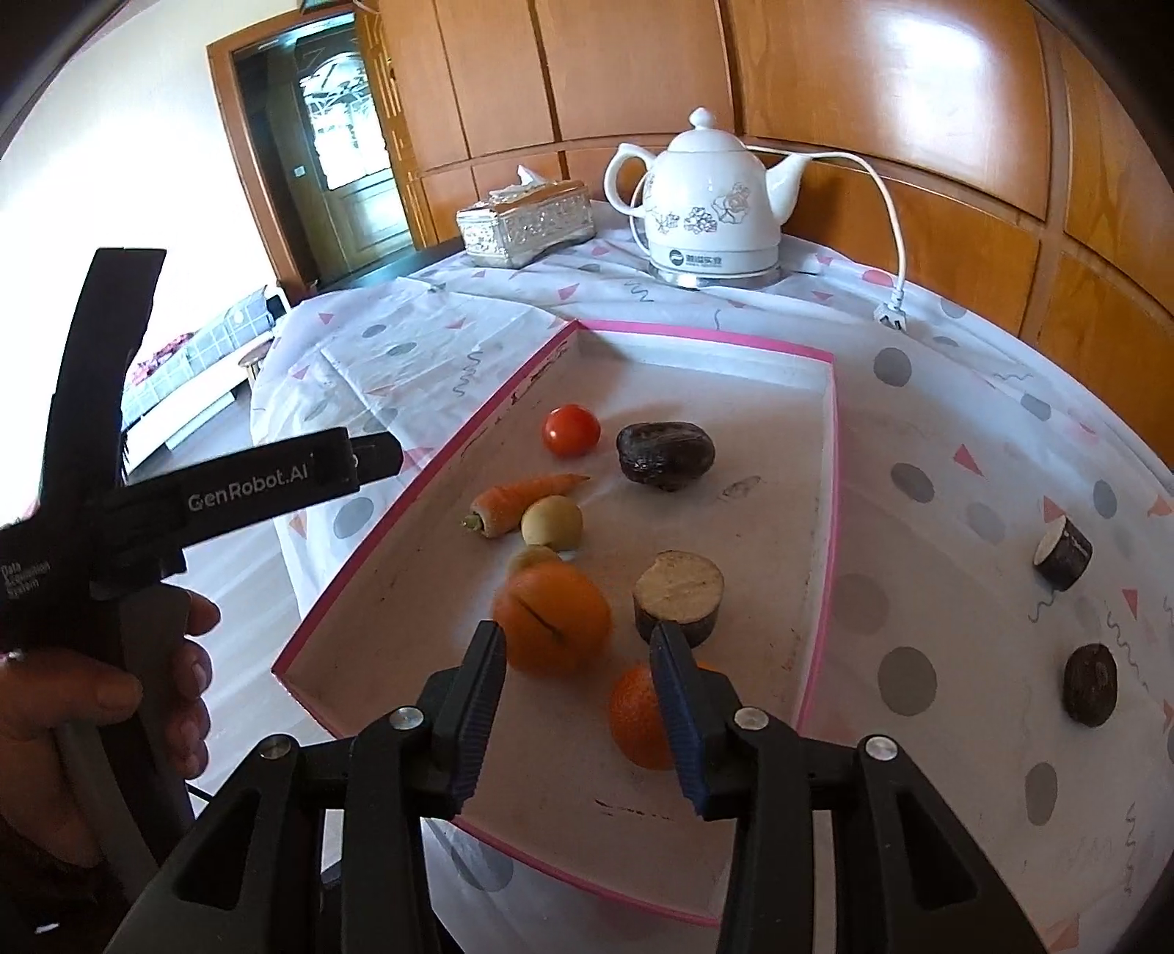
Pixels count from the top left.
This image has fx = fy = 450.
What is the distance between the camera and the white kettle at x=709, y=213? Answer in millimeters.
In camera coordinates, the white kettle at x=709, y=213 has a depth of 346 millimeters.

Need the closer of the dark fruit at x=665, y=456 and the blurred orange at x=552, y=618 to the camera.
Of the two, the dark fruit at x=665, y=456 and the blurred orange at x=552, y=618, the one nearest the camera is the blurred orange.

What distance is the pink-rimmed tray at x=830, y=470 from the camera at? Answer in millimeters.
The pink-rimmed tray at x=830, y=470 is at a depth of 188 millimeters.

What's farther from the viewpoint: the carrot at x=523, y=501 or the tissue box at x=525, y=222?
In terms of distance to the camera, between the carrot at x=523, y=501 and the tissue box at x=525, y=222 the larger belongs to the tissue box.

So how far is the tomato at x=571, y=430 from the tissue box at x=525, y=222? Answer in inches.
The vector from the tomato at x=571, y=430 to the tissue box at x=525, y=222 has a length of 18 inches.

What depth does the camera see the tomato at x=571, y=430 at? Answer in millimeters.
The z-distance from the camera to the tomato at x=571, y=430 is 234 millimeters.

